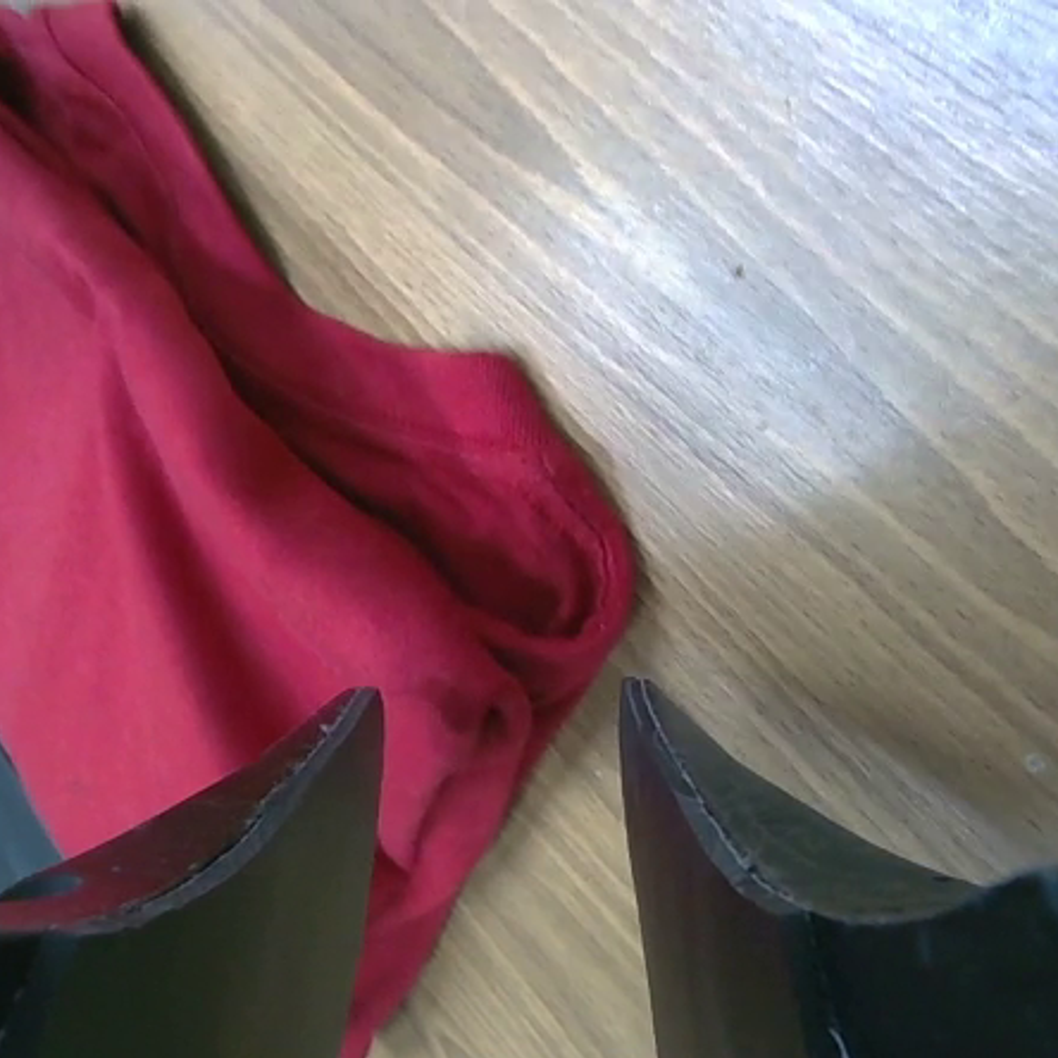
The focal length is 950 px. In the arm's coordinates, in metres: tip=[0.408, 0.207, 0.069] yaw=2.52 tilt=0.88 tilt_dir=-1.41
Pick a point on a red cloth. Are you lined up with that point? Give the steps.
Red cloth: pixel (201, 511)
Spot straight below the gripper: (611, 646)
Error right in the image ≈ -0.081 m
Error up in the image ≈ 0.020 m
Image right, in the arm's axes = (cos(yaw), sin(yaw)) = (cos(2.52), sin(2.52)) = (-0.813, 0.582)
Image up, in the arm's axes = (-sin(yaw), cos(yaw)) = (-0.582, -0.813)
Move = error right × image right + error up × image up = -0.081 × (-0.813, 0.582) + 0.020 × (-0.582, -0.813) = (0.054, -0.063) m
Goal = tip + move = (0.408, 0.207) + (0.054, -0.063) = (0.462, 0.144) m
Length of the move = √(0.054² + (-0.063)²) = 0.083 m
Lined up (within 0.02 m)? 0.083 ≥ 0.02, so no
